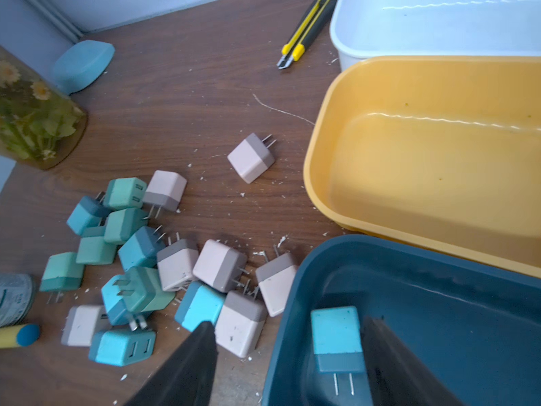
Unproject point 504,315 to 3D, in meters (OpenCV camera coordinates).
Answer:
(0.192, 0.086, 0.175)

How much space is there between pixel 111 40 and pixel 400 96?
76.3 cm

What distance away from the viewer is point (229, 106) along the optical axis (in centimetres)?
38.9

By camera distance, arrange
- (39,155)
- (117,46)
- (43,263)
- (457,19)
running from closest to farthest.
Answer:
(457,19)
(43,263)
(39,155)
(117,46)

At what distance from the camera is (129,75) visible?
0.540m

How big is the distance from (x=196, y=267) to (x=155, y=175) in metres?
0.155

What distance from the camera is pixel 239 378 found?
23.1 centimetres

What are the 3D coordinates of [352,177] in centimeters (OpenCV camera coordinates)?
(9.8, -2.8, 26.4)

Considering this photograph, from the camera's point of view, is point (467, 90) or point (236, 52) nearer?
point (467, 90)

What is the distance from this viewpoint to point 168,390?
64mm

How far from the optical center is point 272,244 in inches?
10.73

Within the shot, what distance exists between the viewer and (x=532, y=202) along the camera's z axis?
196mm

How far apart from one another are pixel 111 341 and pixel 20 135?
0.419 metres

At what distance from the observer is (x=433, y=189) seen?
0.230m

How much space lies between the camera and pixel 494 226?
0.201 m

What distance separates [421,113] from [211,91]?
0.338 metres

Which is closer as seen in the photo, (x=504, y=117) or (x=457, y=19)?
(x=504, y=117)

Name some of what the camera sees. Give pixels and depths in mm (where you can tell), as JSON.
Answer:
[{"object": "table", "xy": [193, 88], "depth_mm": 444}, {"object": "yellow box", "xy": [316, 140], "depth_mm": 224}, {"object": "white box", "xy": [404, 45]}, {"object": "dark blue box", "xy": [404, 260], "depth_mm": 175}]
